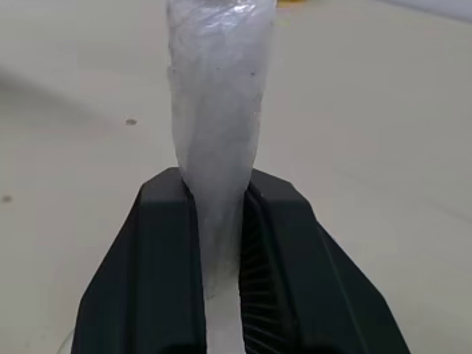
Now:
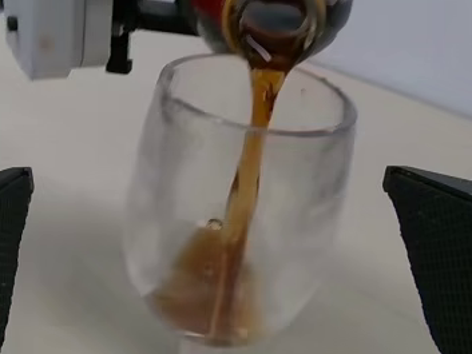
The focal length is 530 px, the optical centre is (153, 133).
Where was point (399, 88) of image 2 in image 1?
[466, 2]
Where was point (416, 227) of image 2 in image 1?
on the gripper
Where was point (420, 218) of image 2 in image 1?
on the gripper
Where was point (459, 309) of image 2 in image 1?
on the gripper
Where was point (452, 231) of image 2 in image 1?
on the gripper
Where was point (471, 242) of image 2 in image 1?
on the gripper
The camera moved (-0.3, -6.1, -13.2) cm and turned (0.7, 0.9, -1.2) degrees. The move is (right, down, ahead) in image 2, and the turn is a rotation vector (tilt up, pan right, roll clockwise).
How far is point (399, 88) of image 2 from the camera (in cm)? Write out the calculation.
Match in image 1: (466, 2)
Lens distortion: small
Without the rotation = (466, 2) rotated by (-0.7, -0.9, 1.2) degrees = (457, 16)
Parallax in y = 16 − 88 = -72 px
Pixels from centre = 16 − 133 = -117 px
Depth = (focal length × move down − pixels from centre × move ahead) / parallax = (530 × (-6.1) − (-117) × (-13.2)) / (-72) = (-3233 − 1544.4) / (-72) = -4777.4 / (-72) = 66.4 cm
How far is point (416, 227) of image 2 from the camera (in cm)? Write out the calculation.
Match in image 1: it moves with the camera, so can't triangulate
Depth by eye ≈ 9.3 cm
